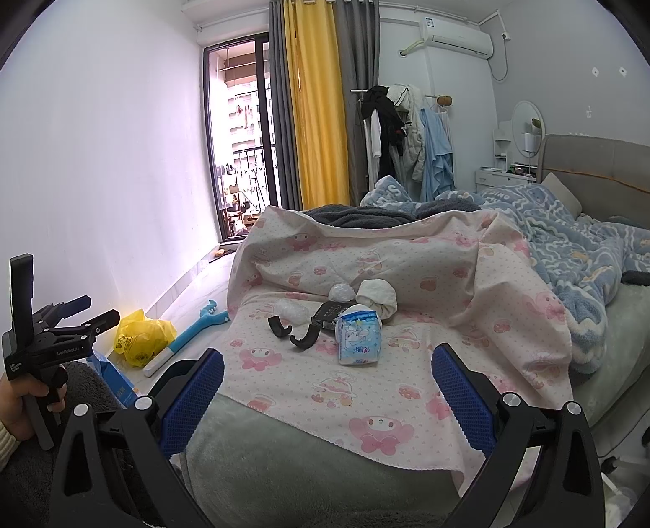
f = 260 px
What is the direct line distance between the spot at pixel column 510, row 292 and the spot at pixel column 131, row 134? Give it in centimetres. Roughly is fine. Use a full sentence.
The straight-line distance between the spot at pixel column 510, row 292 and the spot at pixel column 131, row 134 is 183 centimetres.
Is the spot at pixel column 540, row 334 further back in the scene than the spot at pixel column 153, row 333? Reply YES or NO.
NO
How far away does the spot at pixel column 510, row 292 sit from the point where this was shot? Give it in centimetres. Roughly is fine. Use a full sentence.
The depth of the spot at pixel column 510, row 292 is 29 centimetres.
Please report the distance between the lens and the spot at pixel column 131, row 134. Give it in centimetres. Roughly is fine. Use a full sentence.
In camera coordinates, the spot at pixel column 131, row 134 has a depth of 108 centimetres.
